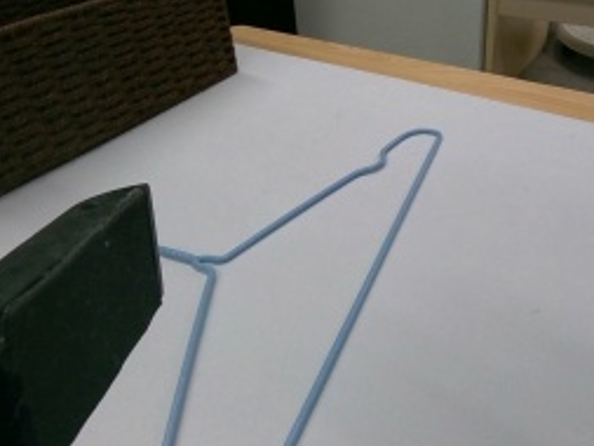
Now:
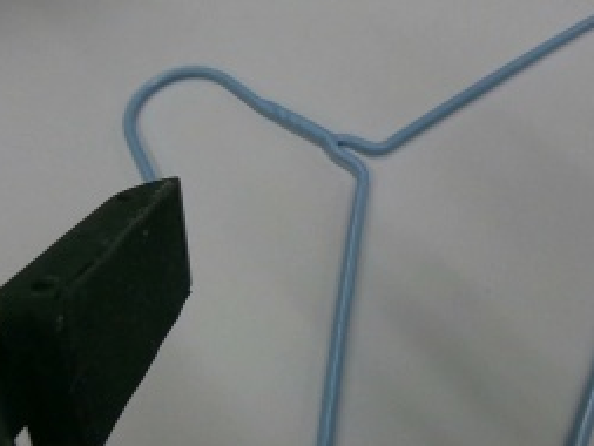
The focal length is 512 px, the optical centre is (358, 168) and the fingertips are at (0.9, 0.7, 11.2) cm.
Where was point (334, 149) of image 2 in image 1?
[197, 264]
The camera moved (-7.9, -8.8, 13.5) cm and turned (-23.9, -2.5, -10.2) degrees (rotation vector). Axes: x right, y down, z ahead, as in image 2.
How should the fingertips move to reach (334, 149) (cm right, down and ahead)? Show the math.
Same point in image 1: (197, 264)
Lens distortion: small
Corrected for the turn = (197, 264) rotated by (23.9, 2.5, 10.2) degrees = (223, 20)
Parallax in y = 20 - 149 = -129 px
Pixels from centre = 20 - 168 = -148 px
Depth = (focal length × move down - pixels from centre × move ahead) / parallax = (512 × (-8.8) - (-148) × 13.5) / (-129) = (-4505.6 - (-1998)) / (-129) = -2507.6 / (-129) = 19.4 cm
Right of the camera = (x - centre x) × depth / focal length = (334 - 358) × 19.4 / 512 = -0.9 cm
Down from the camera = (y - centre y) × depth / focal length = (149 - 168) × 19.4 / 512 = -0.7 cm
From the fingertips = (right, down, depth) - fingertips = (-0.9, -0.7, 19.4) - (0.9, 0.7, 11.2) = (-1.8, -1.4, 8.2) cm
Between the fingers? no
